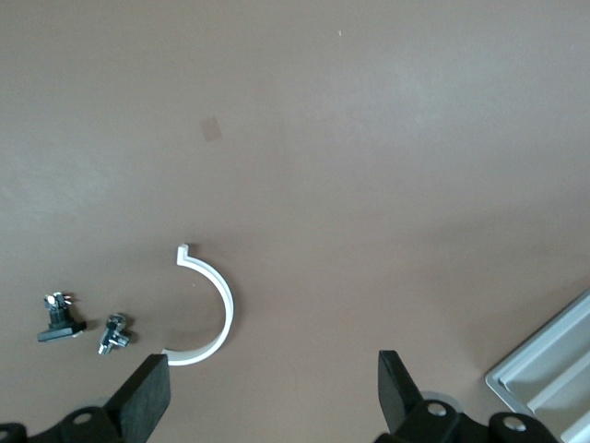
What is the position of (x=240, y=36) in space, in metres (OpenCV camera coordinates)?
(-0.077, -0.250, 0.471)

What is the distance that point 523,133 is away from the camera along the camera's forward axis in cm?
50.6

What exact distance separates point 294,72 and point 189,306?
0.366 meters

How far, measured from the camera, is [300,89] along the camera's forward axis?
0.485 meters

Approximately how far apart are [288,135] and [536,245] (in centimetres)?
40.6

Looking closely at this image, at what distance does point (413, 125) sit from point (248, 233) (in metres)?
0.278

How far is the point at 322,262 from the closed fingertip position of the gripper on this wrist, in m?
0.365

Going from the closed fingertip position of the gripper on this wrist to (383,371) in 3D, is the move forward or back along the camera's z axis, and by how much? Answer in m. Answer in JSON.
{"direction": "back", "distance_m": 0.025}

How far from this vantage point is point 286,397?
56.0cm

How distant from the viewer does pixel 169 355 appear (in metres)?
0.531

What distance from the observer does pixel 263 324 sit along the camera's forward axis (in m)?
0.538

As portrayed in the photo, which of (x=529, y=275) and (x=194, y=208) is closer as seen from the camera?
(x=194, y=208)

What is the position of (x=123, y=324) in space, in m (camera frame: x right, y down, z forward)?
(-0.256, 0.144, 0.519)

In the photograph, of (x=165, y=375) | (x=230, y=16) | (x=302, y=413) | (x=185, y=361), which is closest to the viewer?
(x=165, y=375)

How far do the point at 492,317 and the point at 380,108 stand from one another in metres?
0.362

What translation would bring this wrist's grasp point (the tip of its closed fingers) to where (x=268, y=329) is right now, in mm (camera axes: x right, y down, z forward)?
(-34, 96, 376)

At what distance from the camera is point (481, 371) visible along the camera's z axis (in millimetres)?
565

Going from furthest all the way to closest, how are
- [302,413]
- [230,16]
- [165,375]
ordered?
1. [302,413]
2. [230,16]
3. [165,375]

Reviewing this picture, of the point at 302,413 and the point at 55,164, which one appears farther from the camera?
the point at 302,413

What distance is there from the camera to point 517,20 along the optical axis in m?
0.480

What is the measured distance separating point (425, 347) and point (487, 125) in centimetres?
34.3

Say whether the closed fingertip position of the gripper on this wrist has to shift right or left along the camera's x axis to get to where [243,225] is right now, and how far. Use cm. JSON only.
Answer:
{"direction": "left", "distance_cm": 6.7}

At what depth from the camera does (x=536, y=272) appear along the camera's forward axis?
541mm

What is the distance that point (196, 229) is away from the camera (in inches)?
20.11

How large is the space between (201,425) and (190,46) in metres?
0.562

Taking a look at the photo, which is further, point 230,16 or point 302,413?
point 302,413

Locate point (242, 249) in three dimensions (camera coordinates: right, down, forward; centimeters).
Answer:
(-8.0, 3.5, 51.8)
